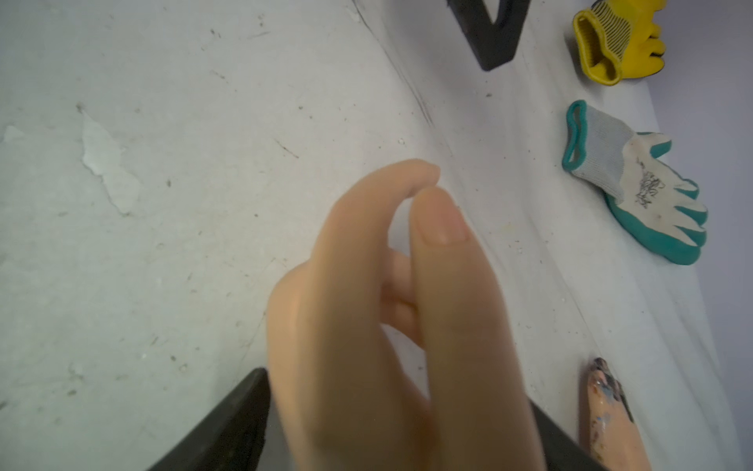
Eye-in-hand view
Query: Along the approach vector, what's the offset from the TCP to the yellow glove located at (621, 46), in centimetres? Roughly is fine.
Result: 25 cm ahead.
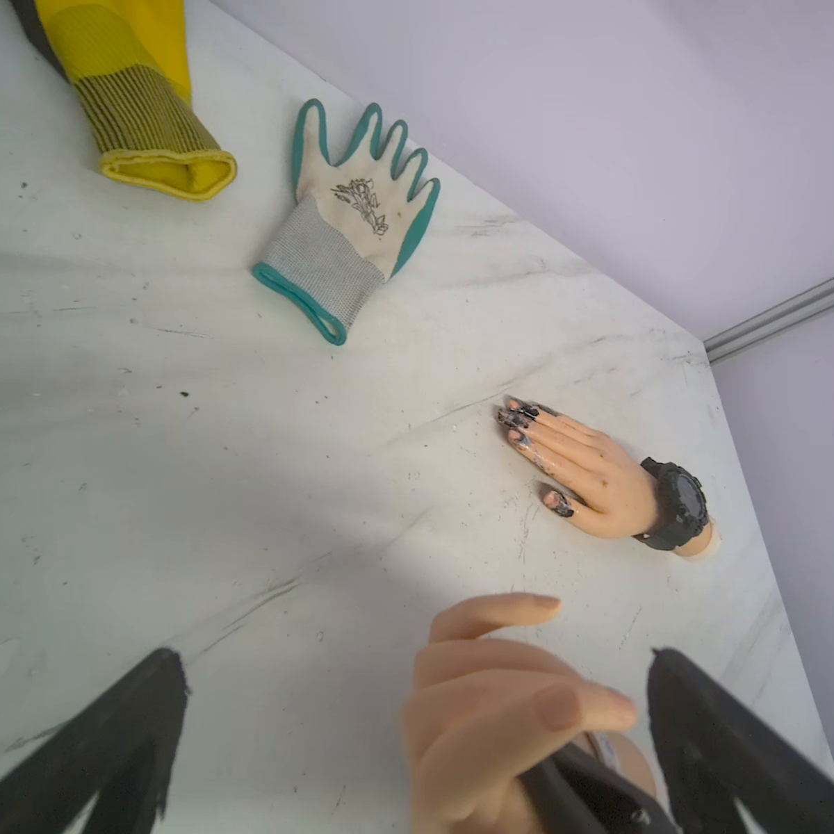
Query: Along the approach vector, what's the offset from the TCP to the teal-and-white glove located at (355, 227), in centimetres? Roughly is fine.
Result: 30 cm ahead.
